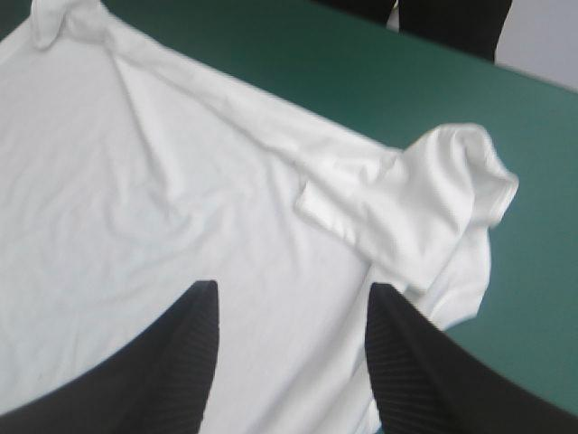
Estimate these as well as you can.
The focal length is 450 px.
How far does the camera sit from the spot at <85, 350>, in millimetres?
The camera is 399 mm from the spot at <85, 350>.
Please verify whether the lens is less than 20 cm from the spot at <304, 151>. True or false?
false
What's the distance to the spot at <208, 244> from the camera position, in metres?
Somewhere near 0.428 m.
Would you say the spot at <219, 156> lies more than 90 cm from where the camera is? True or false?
false
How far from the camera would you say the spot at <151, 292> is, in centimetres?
Close to 41.4 cm.
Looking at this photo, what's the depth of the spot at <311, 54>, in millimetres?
Depth: 509 mm.
